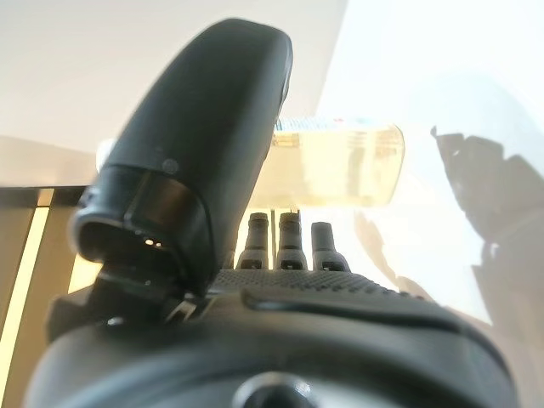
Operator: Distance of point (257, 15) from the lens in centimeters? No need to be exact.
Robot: 26cm
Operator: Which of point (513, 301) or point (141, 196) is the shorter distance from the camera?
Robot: point (141, 196)
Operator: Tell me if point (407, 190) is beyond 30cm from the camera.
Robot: no
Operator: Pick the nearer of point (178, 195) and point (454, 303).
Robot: point (178, 195)
